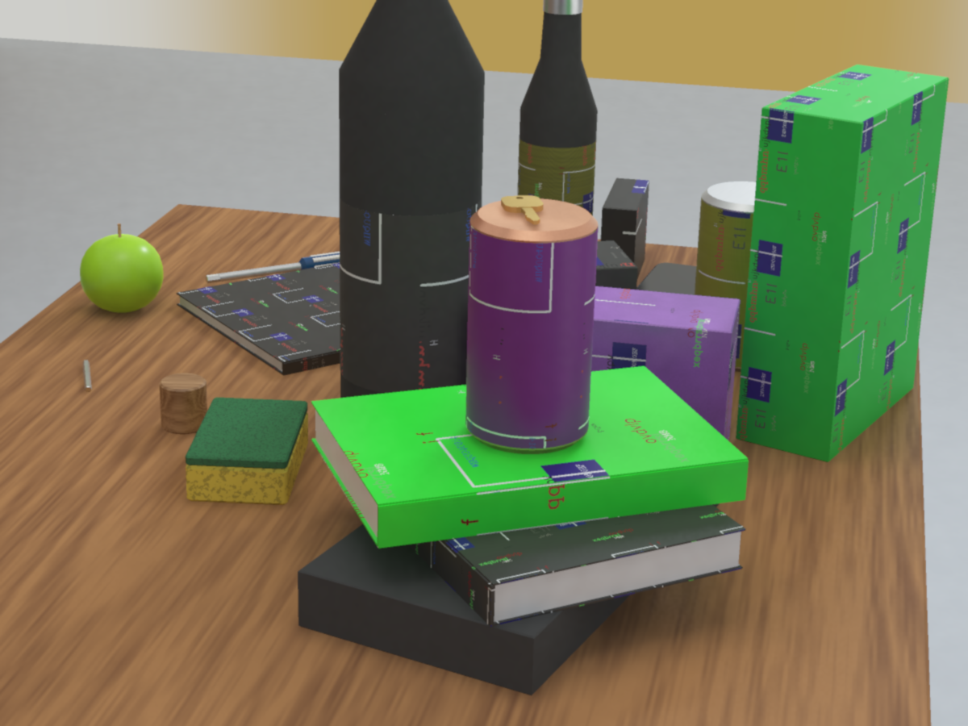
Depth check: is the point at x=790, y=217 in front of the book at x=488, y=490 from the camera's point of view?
Nope
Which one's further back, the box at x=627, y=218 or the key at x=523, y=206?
The box
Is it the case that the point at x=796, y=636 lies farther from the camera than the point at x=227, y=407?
Nope
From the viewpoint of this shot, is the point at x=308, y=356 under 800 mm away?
Nope
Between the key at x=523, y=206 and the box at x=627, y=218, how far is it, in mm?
490 mm
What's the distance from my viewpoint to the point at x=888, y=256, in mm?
1184 mm
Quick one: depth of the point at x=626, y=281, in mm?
1285 mm
